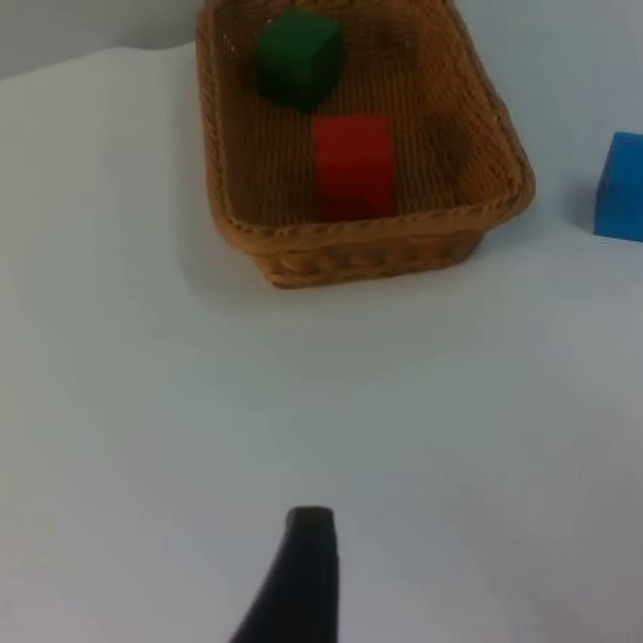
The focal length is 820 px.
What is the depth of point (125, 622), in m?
0.40
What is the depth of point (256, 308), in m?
0.53
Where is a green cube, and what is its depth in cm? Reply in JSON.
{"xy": [302, 43], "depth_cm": 60.9}
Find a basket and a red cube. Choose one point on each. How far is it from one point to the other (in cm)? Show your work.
Basket: at (465, 180), depth ≈ 55.5 cm
Red cube: at (355, 170), depth ≈ 52.2 cm
Difference across the image ≈ 7.7 cm
Depth difference = 55.5 − 52.2 = 3.3 cm
Distance = √(difference across the image² + depth difference²) = √(7.7² + 3.3²) = 8.4 cm
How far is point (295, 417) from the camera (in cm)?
47.2
